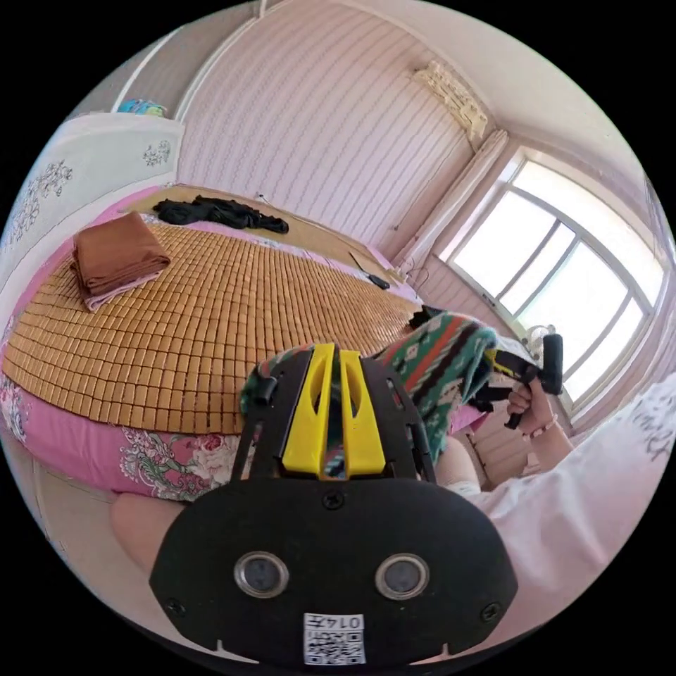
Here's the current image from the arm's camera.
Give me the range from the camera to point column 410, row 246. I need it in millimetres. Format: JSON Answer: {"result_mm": 2153}
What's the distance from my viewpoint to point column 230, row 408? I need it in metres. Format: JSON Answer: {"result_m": 0.329}
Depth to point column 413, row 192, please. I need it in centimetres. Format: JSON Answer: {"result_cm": 172.6}
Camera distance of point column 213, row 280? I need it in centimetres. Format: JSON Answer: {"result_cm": 52.5}
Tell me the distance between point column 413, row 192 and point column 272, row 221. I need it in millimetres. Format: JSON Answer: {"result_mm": 1677}
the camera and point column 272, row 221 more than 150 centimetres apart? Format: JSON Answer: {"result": false}
